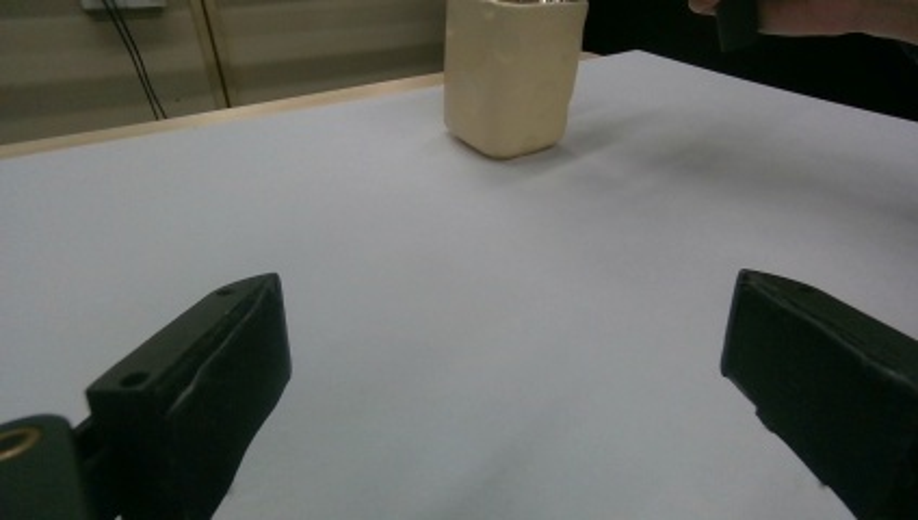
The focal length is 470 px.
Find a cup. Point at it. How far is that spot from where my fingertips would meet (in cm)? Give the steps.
Where the fingertips would meet: at (499, 291), depth ≈ 11.4 cm
Cup: at (516, 74), depth ≈ 31.7 cm
Forward = object depth − fingertip depth = 31.7 − 11.4 = 20.3 cm
Right of the fingertips ≈ 2.9 cm
Down from the fingertips ≈ -13.3 cm
Distance = √(forward² + right² + down²) = √(20.3² + 2.9² + (-13.3)²) = 24.4 cm
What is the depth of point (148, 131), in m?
0.430
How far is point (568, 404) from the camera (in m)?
0.189
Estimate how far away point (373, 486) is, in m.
0.159
